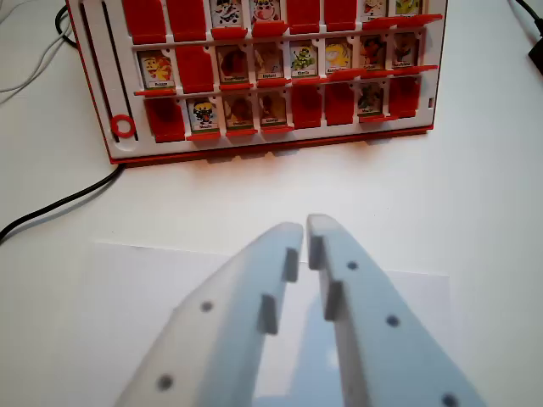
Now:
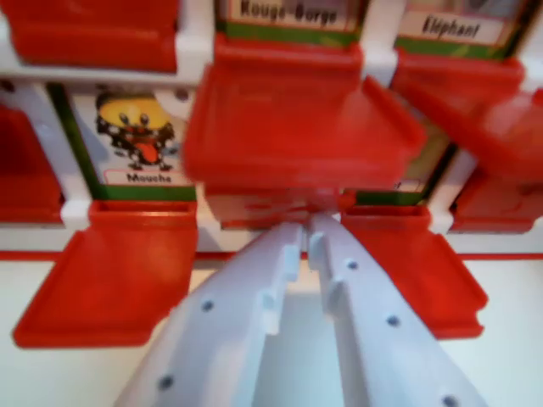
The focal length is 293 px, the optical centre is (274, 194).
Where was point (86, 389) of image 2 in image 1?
[188, 201]
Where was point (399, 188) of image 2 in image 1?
[277, 120]
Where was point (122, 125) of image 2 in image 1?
[199, 110]
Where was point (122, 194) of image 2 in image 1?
[198, 133]
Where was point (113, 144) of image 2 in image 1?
[197, 116]
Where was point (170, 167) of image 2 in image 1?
[211, 122]
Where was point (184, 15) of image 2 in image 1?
[214, 81]
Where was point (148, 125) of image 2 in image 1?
[205, 109]
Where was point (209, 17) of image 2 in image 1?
[218, 80]
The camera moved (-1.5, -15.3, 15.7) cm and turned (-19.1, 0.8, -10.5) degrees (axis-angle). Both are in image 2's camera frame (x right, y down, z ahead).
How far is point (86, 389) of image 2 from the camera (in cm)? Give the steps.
Same point in image 1: (188, 201)
Lens distortion: small
With the camera's turn undone = (188, 201) rotated by (19.1, -0.8, 10.5) degrees = (188, 83)
Disparity in y = 83 − 389 = -306 px
Pixels from centre = 83 − 194 = -111 px
Depth = (focal length × move down − pixels from centre × move ahead) / disparity = (293 × (-15.3) − (-111) × 15.7) / (-306) = (-4482.9 − (-1742.7)) / (-306) = -2740.2 / (-306) = 9.0 cm
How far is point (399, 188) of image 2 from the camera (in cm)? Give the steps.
Same point in image 1: (277, 120)
Lens distortion: small
With the camera's turn undone = (277, 120) rotated by (19.1, -0.8, 10.5) degrees = (299, 4)
Disparity in y = 4 − 188 = -184 px
Pixels from centre = 4 − 194 = -190 px
Depth = (focal length × move down − pixels from centre × move ahead) / disparity = (293 × (-15.3) − (-190) × 15.7) / (-184) = (-4482.9 − (-2983)) / (-184) = -1499.9 / (-184) = 8.2 cm
